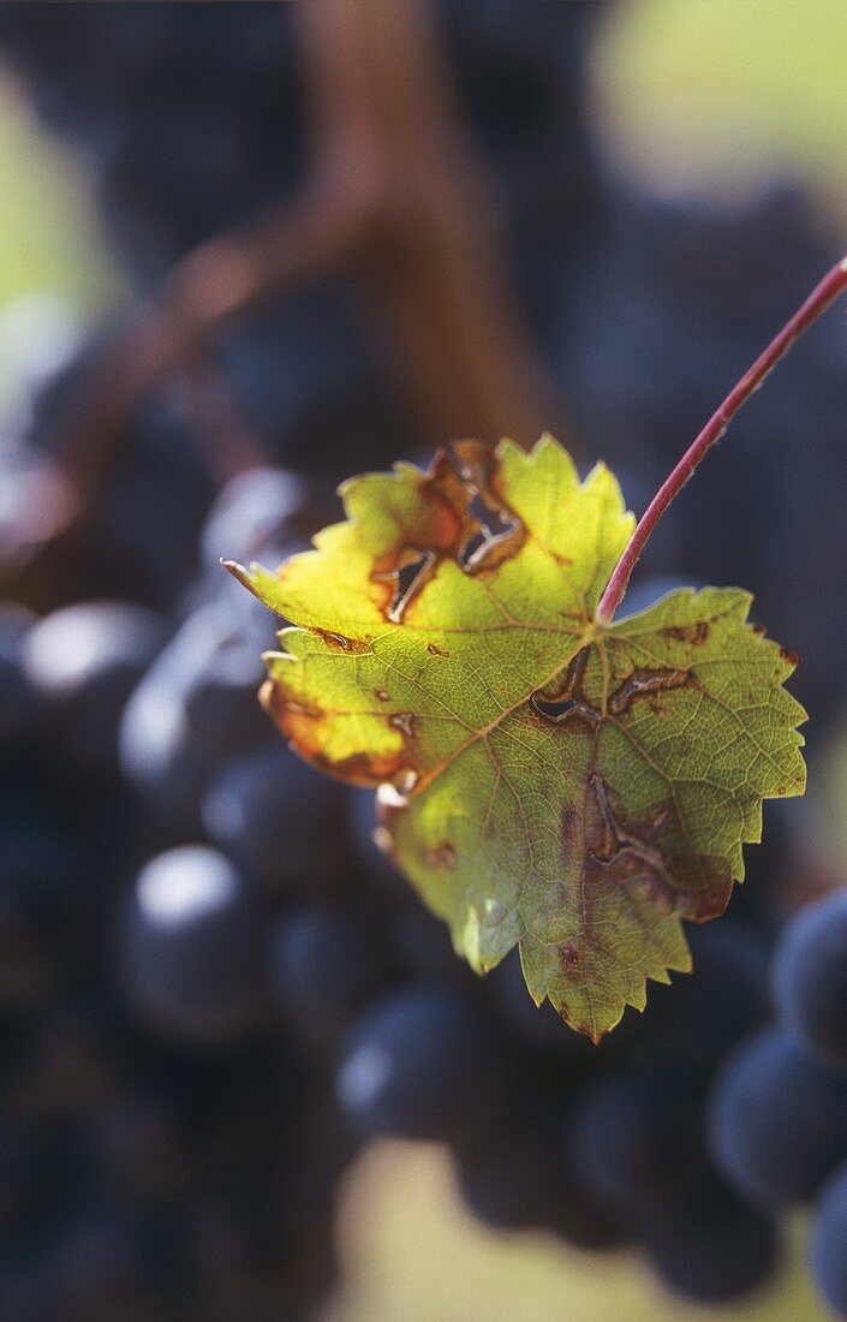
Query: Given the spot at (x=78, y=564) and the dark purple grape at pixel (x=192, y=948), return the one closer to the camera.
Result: The dark purple grape at pixel (x=192, y=948).
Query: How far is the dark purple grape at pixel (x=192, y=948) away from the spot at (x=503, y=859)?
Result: Approximately 5.5 centimeters.
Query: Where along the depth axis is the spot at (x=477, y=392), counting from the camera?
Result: Approximately 17.2 centimeters.
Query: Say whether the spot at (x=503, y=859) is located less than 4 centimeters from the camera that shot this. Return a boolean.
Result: False
